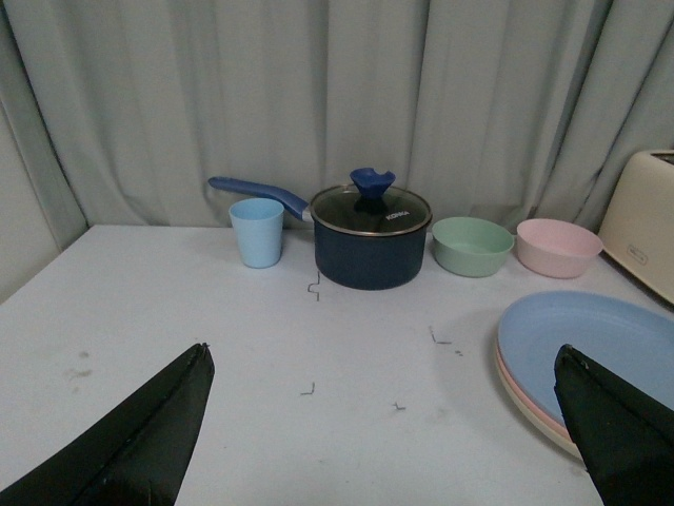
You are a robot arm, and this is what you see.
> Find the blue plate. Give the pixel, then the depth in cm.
(590, 342), 47.4 centimetres
